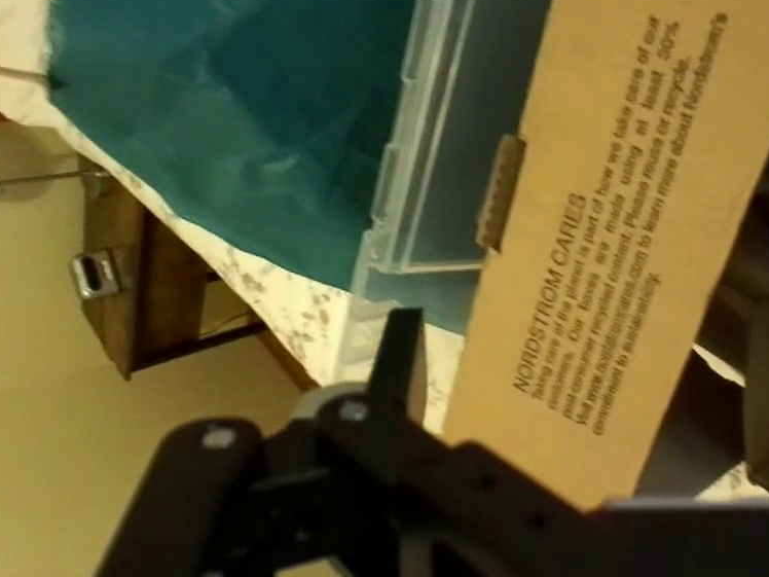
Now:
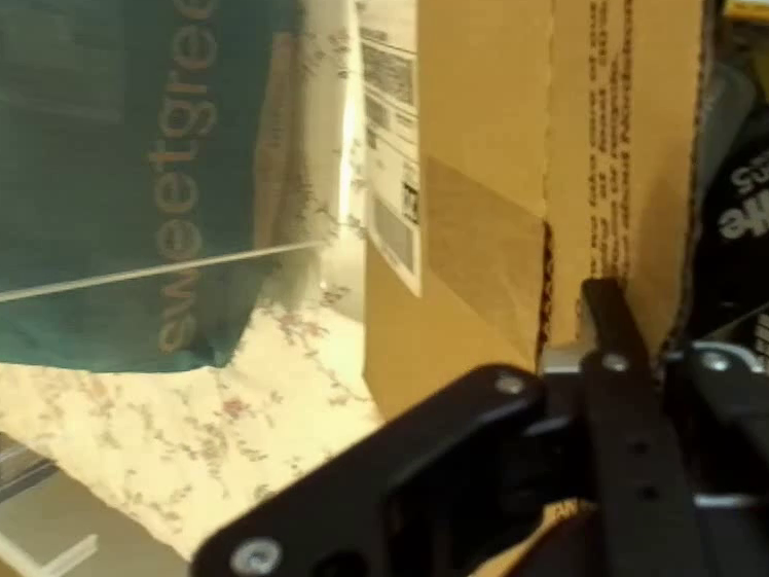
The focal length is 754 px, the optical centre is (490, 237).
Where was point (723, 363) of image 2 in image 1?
on the gripper
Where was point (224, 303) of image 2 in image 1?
hidden
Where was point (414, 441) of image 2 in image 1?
on the gripper
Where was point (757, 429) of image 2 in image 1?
on the gripper
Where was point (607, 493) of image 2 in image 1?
on the gripper
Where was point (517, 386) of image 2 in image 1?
on the gripper
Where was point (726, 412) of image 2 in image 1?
on the gripper
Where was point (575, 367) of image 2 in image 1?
on the gripper
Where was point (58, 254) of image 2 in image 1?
hidden
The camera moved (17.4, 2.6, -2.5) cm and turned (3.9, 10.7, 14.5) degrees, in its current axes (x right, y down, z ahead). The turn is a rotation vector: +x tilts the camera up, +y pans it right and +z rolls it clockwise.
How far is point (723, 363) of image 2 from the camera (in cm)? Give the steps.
Match in image 1: it moves with the camera, so can't triangulate
Estimated depth ~ 12.7 cm
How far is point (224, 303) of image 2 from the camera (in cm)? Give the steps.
Match in image 1: hidden, so can't triangulate
Estimated depth ~ 52.9 cm
